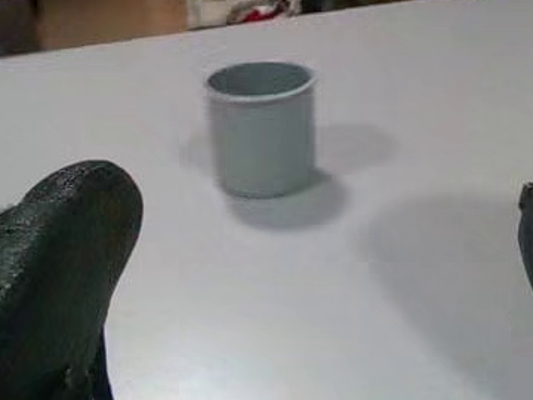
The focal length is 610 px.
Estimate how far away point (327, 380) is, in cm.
26.6
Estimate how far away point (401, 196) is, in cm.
40.1
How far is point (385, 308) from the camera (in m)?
0.304
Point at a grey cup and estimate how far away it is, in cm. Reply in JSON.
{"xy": [259, 100], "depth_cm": 37.6}
